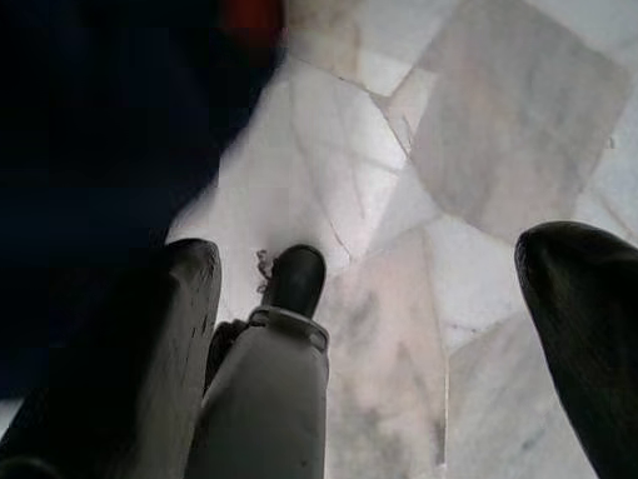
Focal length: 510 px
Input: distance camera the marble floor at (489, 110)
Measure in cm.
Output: Estimated at 63.9 cm.
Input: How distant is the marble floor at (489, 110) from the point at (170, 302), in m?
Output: It's about 0.641 m.
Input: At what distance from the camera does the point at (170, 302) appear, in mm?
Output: Its depth is about 64 mm.
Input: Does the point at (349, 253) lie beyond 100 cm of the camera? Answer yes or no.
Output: No.
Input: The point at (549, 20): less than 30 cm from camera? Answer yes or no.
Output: No.
